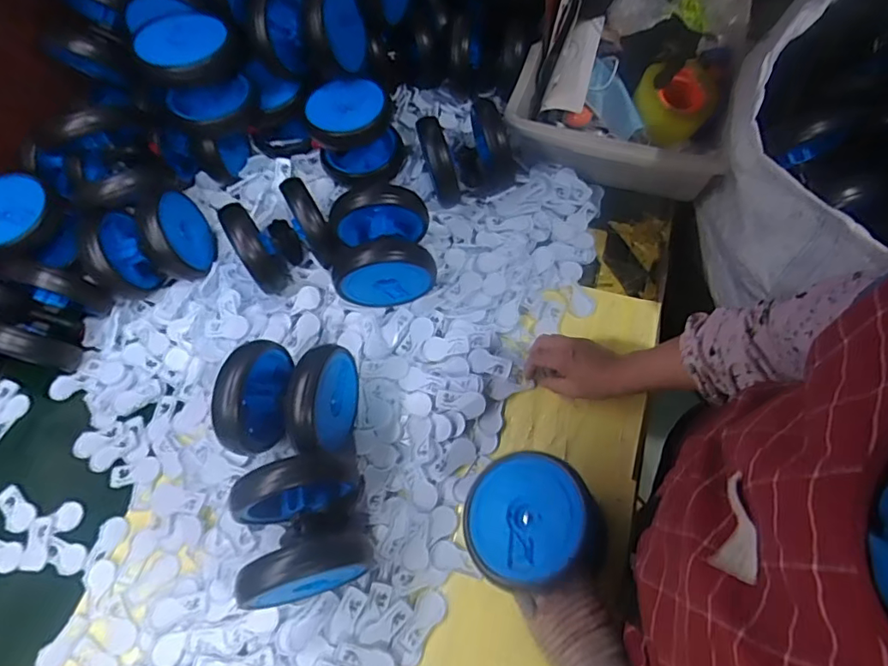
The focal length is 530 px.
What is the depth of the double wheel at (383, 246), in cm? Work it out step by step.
Opposite edges: (382, 184), (382, 307)
True span ≈ 17.0 cm
Span in pixels = 307 - 184 = 123 px
Distance = focal length × true span / span in pixels = 530 × 17.0 / 123 = 73.3 cm
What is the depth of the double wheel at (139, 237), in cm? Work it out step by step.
Opposite edges: (82, 265), (209, 226)
True span ≈ 19.2 cm
Span in pixels = √((209 - 82)² + (265 - 226)²) = 133 px
Distance = focal length × true span / span in pixels = 530 × 19.2 / 133 = 76.5 cm
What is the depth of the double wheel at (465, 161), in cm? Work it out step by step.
Opposite edges: (425, 116), (455, 204)
True span ≈ 14.3 cm
Span in pixels = √((455 - 425)² + (204 - 116)²) = 93 px
Distance = focal length × true span / span in pixels = 530 × 14.3 / 93 = 81.5 cm
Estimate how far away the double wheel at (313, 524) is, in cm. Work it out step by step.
Opposite edges: (300, 453), (300, 601)
True span ≈ 16.1 cm
Span in pixels = 601 - 453 = 148 px
Distance = focal length × true span / span in pixels = 530 × 16.1 / 148 = 57.7 cm
